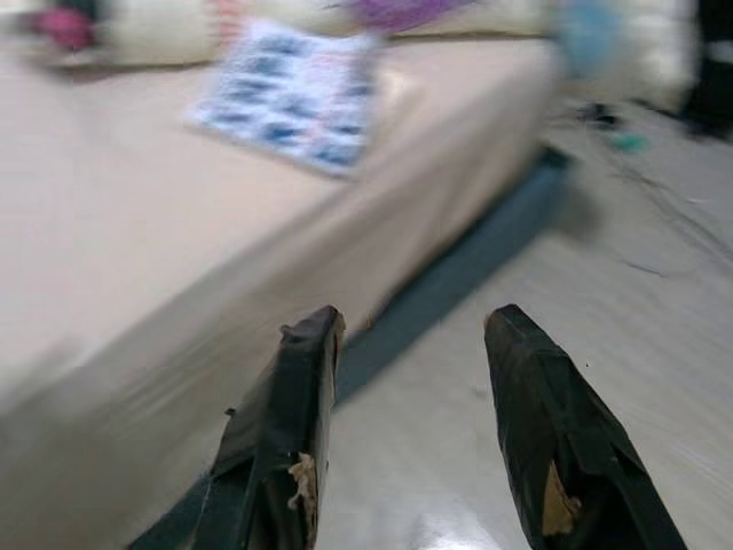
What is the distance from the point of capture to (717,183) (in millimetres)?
837

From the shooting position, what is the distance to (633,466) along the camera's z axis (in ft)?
0.208

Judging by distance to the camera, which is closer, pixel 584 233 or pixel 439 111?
pixel 439 111

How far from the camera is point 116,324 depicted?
0.371 metres

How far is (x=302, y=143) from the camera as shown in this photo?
1.346 feet

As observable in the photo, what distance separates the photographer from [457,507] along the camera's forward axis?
0.626 m

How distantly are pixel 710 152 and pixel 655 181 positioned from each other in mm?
123

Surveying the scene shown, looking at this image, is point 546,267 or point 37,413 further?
point 546,267

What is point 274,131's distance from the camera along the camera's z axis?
1.386 ft

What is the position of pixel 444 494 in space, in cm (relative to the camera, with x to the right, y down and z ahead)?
(10.6, 31.7, 63.9)

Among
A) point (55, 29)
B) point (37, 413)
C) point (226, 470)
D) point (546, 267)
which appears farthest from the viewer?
point (546, 267)

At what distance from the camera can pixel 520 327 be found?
3.74 inches

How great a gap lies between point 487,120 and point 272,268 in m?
0.329

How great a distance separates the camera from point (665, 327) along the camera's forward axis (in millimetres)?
754

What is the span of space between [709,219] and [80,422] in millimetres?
969

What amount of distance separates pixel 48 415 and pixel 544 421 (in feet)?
1.292

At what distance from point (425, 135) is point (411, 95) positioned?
0.153 ft

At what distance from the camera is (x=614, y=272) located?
0.798 m

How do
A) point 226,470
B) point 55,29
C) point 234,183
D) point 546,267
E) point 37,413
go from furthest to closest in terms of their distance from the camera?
1. point 546,267
2. point 55,29
3. point 234,183
4. point 37,413
5. point 226,470

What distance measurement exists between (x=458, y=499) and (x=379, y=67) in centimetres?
56.0

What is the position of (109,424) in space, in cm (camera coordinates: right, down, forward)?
(-21.9, 13.2, 38.3)

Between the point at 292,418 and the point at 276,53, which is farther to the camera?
the point at 276,53

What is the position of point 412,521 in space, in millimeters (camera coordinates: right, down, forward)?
(60, 349, 627)
